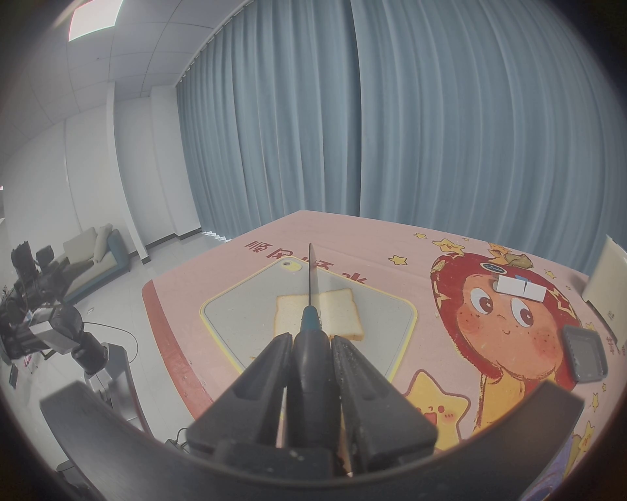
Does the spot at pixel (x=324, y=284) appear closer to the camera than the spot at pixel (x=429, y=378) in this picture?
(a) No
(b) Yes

(a) No

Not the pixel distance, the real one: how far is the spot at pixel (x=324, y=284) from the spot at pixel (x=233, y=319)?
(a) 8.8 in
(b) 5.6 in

(b) 5.6 in

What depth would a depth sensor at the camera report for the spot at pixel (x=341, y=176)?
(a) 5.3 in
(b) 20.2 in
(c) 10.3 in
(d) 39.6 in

(d) 39.6 in

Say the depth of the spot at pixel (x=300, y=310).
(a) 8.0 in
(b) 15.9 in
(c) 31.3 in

(a) 8.0 in

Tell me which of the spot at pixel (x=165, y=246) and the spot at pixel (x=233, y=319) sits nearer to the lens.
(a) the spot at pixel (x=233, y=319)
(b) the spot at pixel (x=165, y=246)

(a) the spot at pixel (x=233, y=319)

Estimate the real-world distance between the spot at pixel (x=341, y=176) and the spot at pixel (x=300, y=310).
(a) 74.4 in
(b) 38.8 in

(b) 38.8 in

